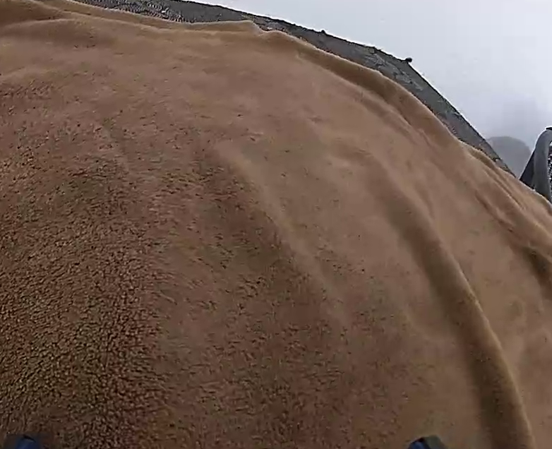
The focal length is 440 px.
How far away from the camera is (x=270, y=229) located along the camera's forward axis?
16.3 centimetres

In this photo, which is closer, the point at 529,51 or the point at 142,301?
the point at 142,301

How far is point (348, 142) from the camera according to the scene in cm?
23.6

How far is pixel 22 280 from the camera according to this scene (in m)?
0.113

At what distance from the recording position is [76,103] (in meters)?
0.184

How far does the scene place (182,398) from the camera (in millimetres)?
106

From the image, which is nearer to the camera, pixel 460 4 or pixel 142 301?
pixel 142 301

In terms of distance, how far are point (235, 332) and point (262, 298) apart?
0.017 metres

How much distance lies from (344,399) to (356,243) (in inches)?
2.83

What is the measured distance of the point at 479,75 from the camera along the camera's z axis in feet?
1.818

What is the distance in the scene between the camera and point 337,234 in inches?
6.87

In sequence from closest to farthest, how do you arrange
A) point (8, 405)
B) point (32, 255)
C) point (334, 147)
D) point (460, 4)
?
point (8, 405)
point (32, 255)
point (334, 147)
point (460, 4)

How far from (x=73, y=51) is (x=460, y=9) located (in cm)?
46.4

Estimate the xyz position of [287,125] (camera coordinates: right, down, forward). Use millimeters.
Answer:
(7, -53, 227)

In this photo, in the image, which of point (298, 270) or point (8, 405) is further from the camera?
point (298, 270)

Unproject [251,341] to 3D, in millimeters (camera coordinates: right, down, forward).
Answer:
(-7, 35, 126)

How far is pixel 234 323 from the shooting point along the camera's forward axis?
0.129m

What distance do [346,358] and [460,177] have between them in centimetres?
18.5

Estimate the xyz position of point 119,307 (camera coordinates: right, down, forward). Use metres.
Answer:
(-0.045, 0.023, 0.119)

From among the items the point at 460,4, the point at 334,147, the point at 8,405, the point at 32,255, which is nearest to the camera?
the point at 8,405

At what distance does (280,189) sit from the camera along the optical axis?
183 mm

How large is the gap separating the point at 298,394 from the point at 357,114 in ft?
0.658

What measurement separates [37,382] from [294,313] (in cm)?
8.1
